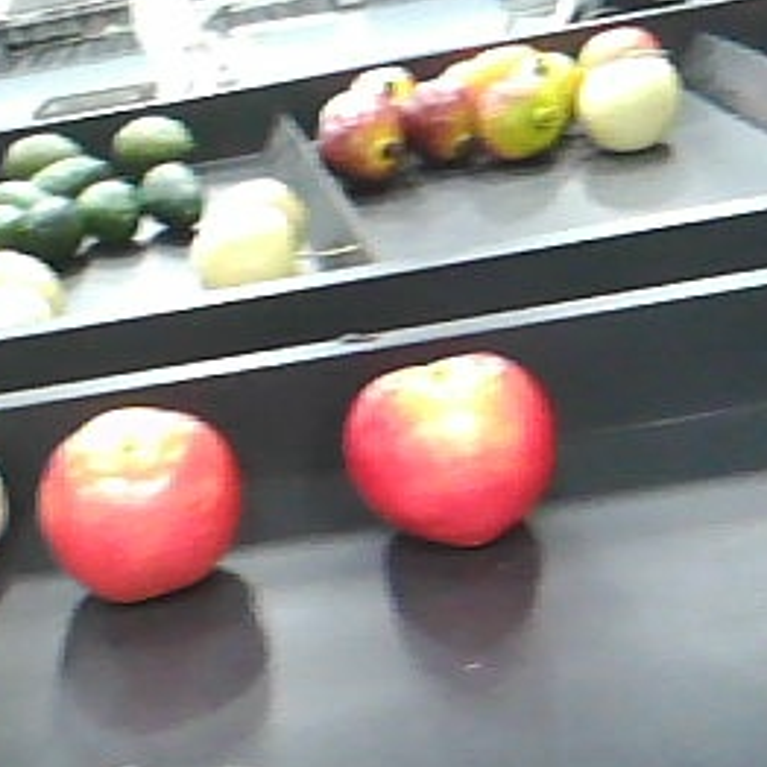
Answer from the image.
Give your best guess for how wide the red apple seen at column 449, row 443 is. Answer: 9.9 cm
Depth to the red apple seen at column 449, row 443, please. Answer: 67.4 cm
